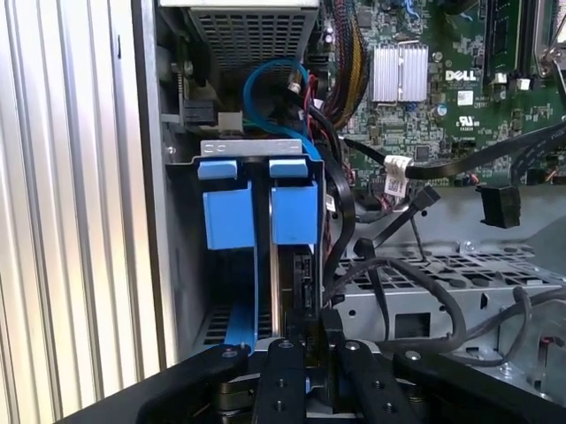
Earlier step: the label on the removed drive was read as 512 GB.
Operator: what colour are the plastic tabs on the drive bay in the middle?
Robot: They're blue.
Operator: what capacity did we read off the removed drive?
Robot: It was read as 512 GB.
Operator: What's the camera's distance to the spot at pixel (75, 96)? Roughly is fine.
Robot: 29 centimetres
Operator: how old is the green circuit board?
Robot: I can't tell its age from the photo.
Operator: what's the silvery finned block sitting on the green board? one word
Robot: Heatsink
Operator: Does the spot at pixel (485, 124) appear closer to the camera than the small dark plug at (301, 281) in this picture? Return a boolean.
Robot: false
